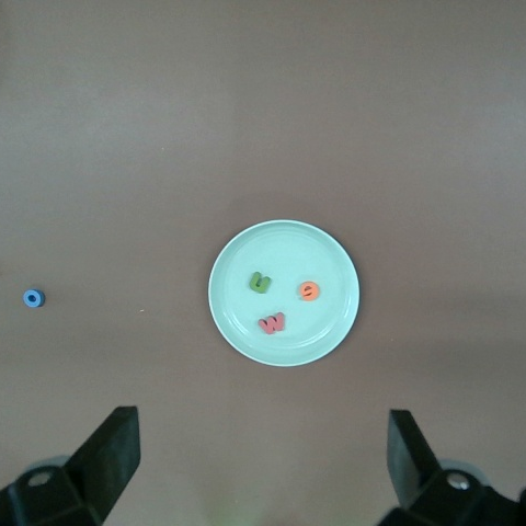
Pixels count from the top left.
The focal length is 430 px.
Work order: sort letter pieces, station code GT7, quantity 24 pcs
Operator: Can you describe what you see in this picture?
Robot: A light turquoise plate holding small green, orange and pink pieces sits on a plain brownish-grey surface, with a small blue ring-like object to the left and two dark gripper fingers at the bottom.
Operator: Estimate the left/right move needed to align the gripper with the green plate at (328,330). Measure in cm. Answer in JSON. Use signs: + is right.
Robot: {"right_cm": 5.9}
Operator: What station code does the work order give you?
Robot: The station code is GT7.
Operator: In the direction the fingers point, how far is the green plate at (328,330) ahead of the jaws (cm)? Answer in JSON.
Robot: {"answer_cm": 40.5}
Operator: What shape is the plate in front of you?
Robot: Round
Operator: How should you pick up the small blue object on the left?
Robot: Gently pinch its outer sides
